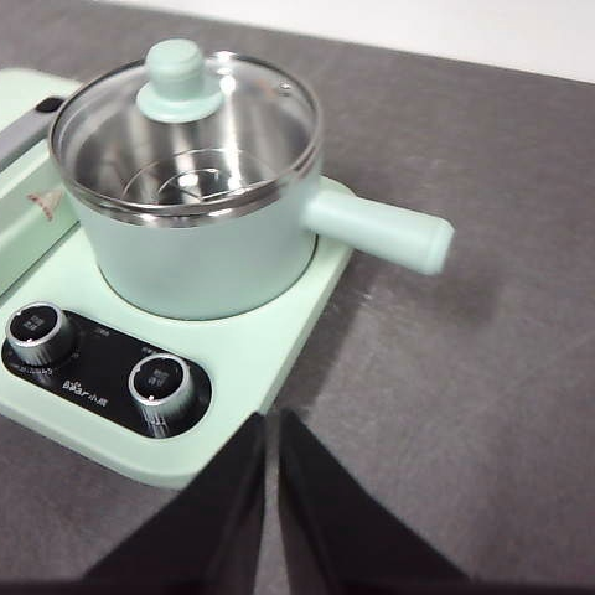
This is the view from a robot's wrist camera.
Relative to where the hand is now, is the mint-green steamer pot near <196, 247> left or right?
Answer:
left
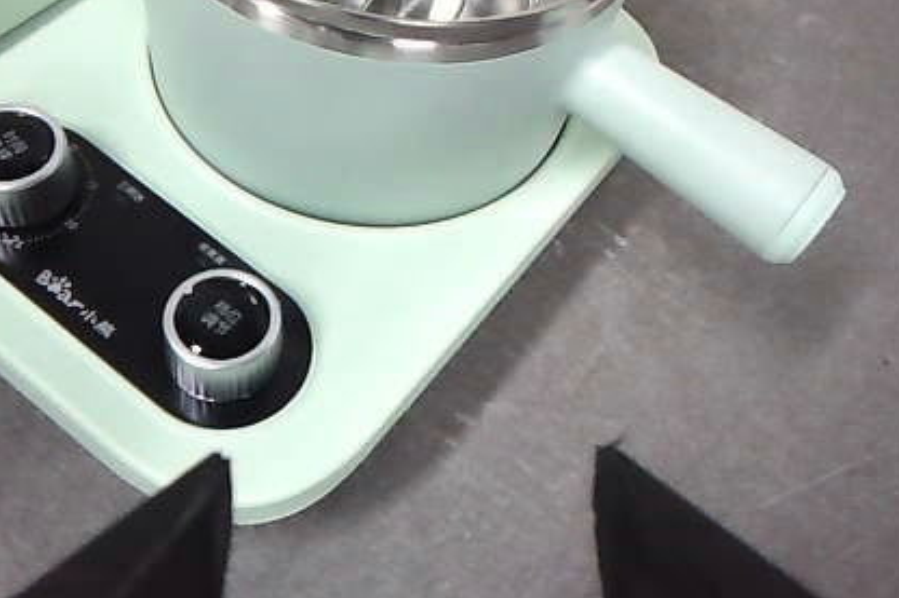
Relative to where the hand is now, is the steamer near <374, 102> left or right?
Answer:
left
